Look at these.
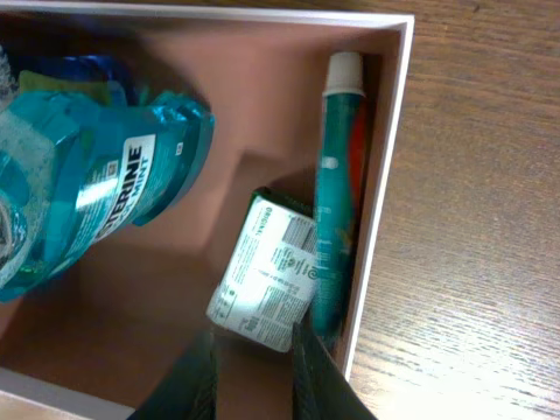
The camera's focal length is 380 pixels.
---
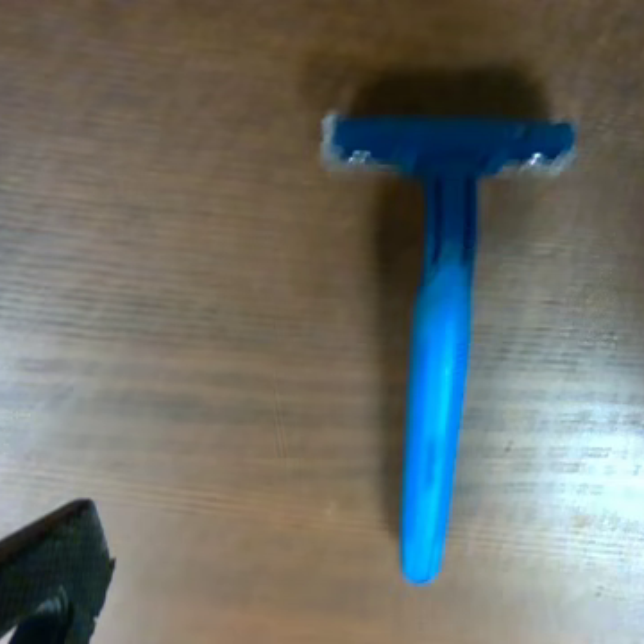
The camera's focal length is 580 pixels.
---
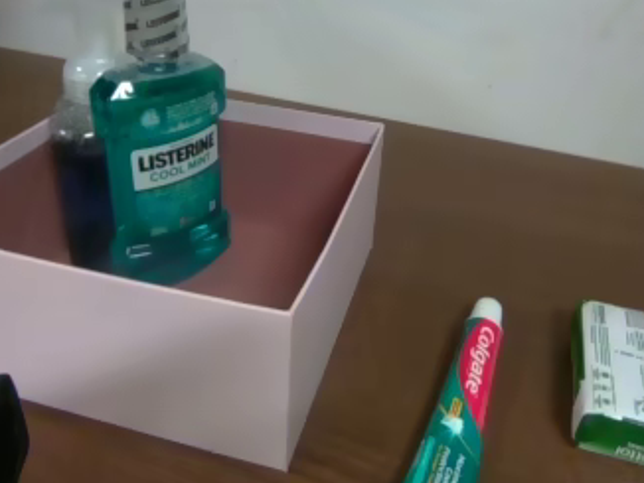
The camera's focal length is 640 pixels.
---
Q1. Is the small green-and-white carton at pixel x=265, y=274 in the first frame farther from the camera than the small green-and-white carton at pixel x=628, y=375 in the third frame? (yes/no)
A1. No

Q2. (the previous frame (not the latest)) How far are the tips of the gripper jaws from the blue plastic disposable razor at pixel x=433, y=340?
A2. Approximately 35 mm

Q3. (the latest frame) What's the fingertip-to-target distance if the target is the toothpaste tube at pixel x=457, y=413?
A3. Approximately 223 mm

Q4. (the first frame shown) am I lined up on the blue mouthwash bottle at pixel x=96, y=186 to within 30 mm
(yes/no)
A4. No

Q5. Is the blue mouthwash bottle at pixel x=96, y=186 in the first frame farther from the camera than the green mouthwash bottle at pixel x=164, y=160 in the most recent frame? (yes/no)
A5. No

